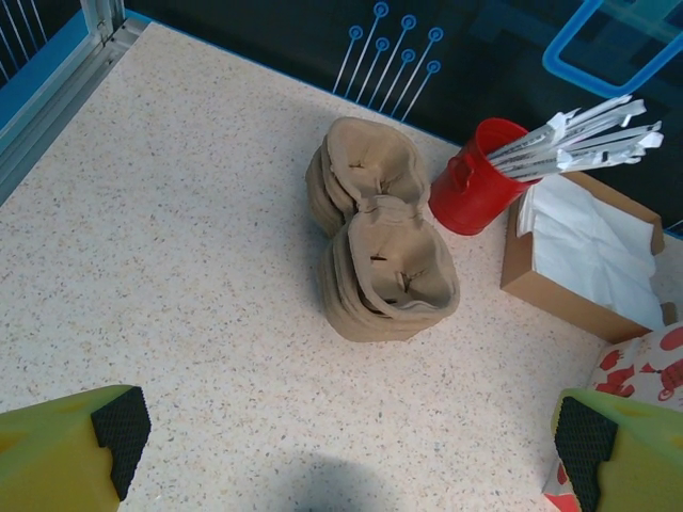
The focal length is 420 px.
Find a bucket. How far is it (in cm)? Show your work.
Pixel: (471, 192)
Edge pixels: (460, 150), (508, 205)
Size in the image = √((508 - 460)² + (205 - 150)²) = 73 px
True size ≈ 8.4 cm
Depth = focal length · true size / size in the image = 420 · 8.4 / 73 = 48.3 cm
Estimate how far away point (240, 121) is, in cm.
51.1
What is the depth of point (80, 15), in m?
0.527
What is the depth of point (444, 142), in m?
0.616
